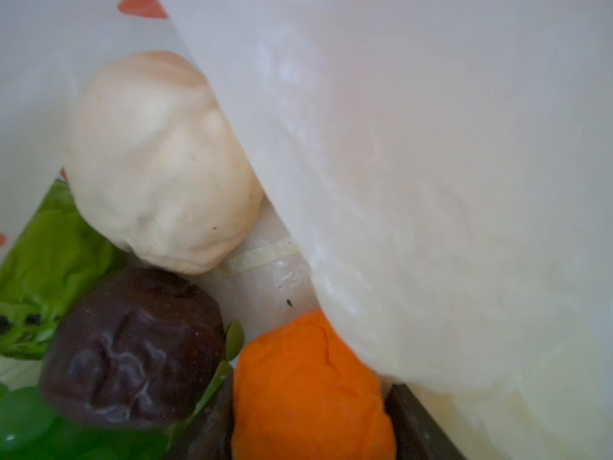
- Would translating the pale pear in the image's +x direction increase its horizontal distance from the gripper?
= No
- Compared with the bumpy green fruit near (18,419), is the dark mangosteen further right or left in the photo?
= right
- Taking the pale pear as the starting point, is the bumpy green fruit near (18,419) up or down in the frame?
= down
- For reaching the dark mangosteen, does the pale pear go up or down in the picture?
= down
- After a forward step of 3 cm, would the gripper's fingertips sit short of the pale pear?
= No
